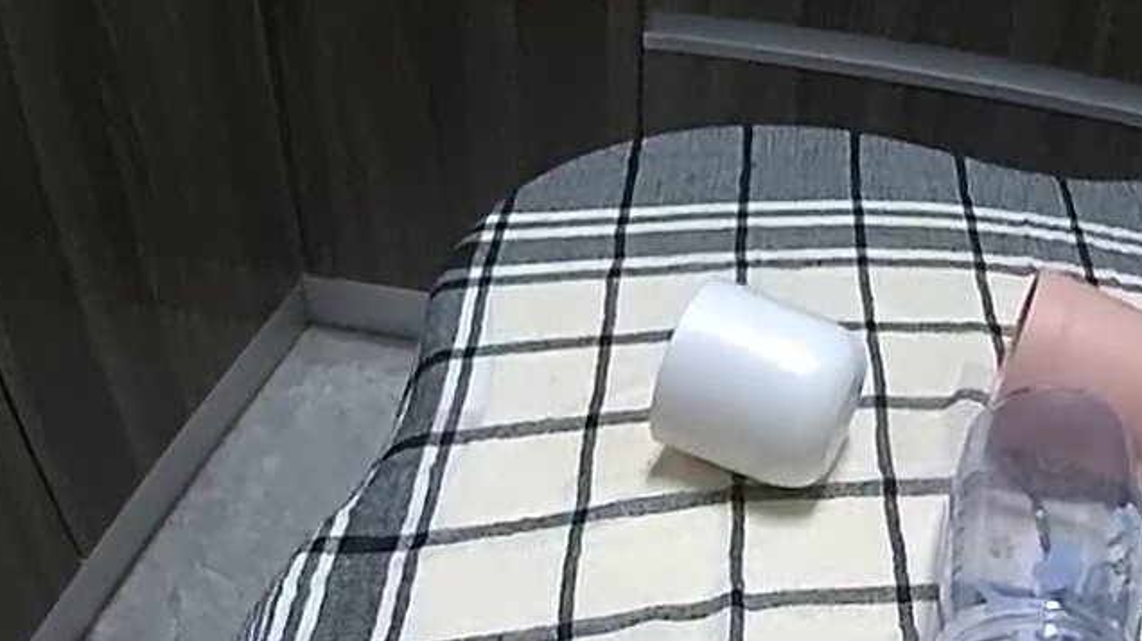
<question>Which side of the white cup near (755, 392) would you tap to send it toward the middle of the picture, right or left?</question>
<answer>right</answer>
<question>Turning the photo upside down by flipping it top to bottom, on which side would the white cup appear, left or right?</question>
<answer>right</answer>
